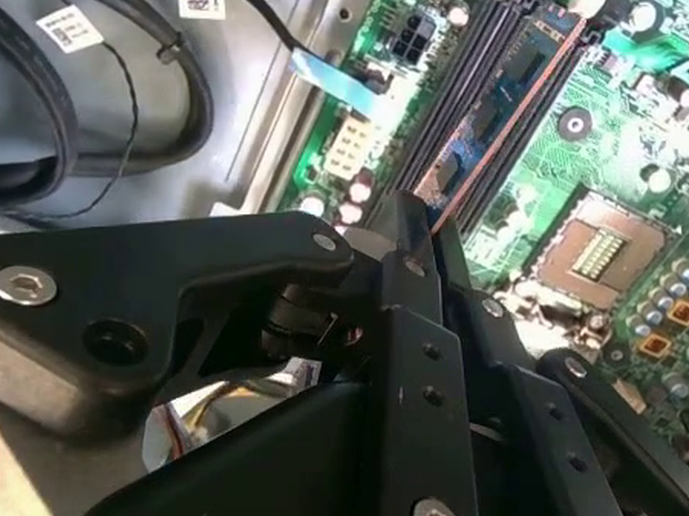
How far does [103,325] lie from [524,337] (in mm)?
196

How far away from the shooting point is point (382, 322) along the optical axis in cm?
10.1

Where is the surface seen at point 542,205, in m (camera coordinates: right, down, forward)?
(0.073, -0.019, 0.218)

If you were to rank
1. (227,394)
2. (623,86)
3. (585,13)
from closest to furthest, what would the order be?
(585,13)
(623,86)
(227,394)

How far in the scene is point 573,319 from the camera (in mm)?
238

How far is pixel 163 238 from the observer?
9.1 cm

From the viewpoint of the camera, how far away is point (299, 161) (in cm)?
21.5

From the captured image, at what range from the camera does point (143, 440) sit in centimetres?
7.3

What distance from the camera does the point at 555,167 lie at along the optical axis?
0.690 ft

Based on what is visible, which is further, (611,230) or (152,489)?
(611,230)

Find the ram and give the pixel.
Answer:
(519, 74)

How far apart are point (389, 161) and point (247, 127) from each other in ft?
0.184

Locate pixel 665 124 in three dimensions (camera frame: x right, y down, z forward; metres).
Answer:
(0.111, -0.046, 0.200)

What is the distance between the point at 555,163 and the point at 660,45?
0.050 metres

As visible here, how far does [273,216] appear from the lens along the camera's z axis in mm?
112

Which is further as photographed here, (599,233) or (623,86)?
(599,233)

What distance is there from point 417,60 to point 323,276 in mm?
104

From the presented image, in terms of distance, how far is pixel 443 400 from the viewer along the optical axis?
82mm
